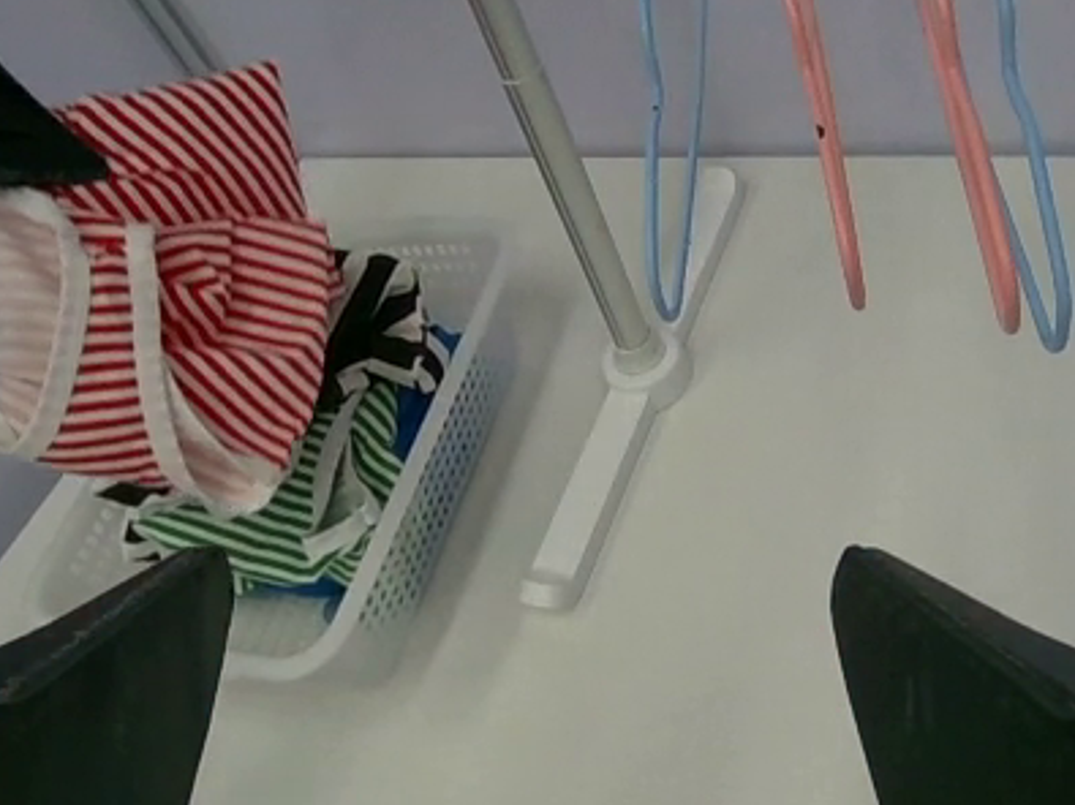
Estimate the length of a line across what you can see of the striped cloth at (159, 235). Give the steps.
Actual size ≈ 19.9 cm
Opposite edges: (159, 88), (159, 485)
Size in the image = 485 − 88 = 397 px
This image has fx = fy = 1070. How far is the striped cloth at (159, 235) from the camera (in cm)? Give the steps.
Distance from the camera = focal length × actual size ÷ size in the image = 1070 × 19.9 ÷ 397 = 53.6 cm
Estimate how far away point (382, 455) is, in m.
0.650
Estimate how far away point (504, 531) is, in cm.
69.9
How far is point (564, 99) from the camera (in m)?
0.872
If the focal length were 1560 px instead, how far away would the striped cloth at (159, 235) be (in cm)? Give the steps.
Distance from the camera = focal length × actual size ÷ size in the image = 1560 × 19.9 ÷ 397 = 78.2 cm
